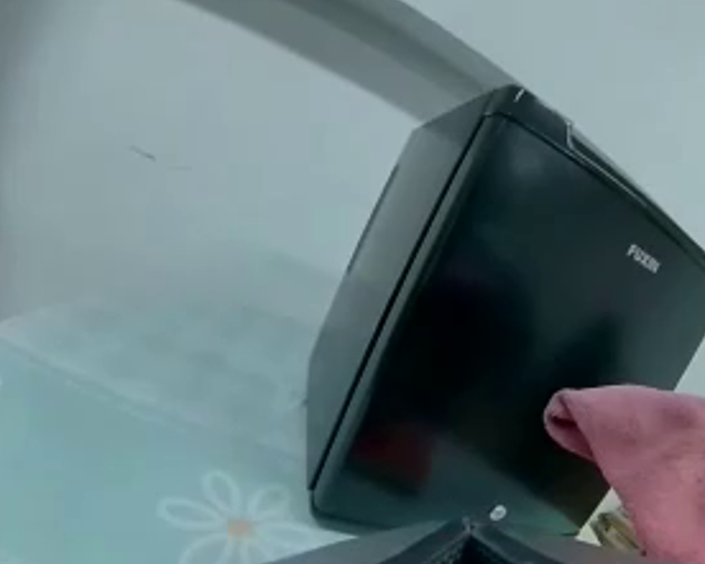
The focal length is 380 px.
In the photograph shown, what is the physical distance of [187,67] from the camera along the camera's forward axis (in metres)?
0.79

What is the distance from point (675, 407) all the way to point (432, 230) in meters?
0.23

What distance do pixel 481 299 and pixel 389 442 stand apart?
0.16 m

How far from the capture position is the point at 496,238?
0.30 meters

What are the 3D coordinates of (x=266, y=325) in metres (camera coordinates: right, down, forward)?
(-0.185, 0.091, 0.848)

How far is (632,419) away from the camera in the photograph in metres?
0.13

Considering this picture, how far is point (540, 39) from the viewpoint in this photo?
2.301 ft

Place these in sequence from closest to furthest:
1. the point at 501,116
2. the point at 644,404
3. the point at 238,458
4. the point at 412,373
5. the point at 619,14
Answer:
the point at 644,404 → the point at 501,116 → the point at 412,373 → the point at 238,458 → the point at 619,14

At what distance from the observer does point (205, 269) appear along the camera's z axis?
35.16 inches

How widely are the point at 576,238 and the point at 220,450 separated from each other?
0.46 metres

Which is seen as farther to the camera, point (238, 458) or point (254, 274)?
point (254, 274)

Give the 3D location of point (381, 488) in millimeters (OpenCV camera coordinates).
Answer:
(21, 207, 357)

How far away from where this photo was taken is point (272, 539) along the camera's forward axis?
1.135 feet

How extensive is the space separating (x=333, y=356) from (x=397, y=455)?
18.1 centimetres

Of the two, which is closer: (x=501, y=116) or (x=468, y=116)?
(x=501, y=116)

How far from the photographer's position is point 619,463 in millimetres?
123

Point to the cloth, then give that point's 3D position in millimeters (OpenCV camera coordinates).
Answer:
[665, 460], at (121, 71, 108)

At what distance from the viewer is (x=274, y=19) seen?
2.556 feet
